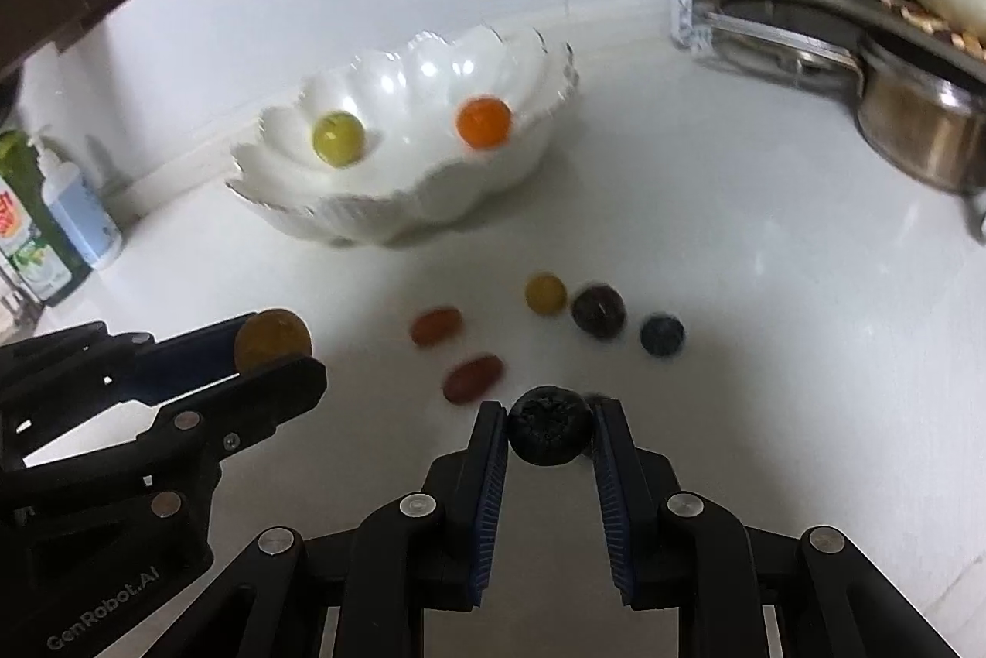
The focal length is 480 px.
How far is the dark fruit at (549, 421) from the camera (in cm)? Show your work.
Real span ≈ 2.1 cm
Edge pixels: (549, 385), (549, 467)
Span in pixels = 467 − 385 = 82 px
Depth = focal length × real span / span in pixels = 480 × 2.1 / 82 = 12.3 cm
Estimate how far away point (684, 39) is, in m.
0.481
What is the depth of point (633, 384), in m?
0.223
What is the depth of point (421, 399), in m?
0.230
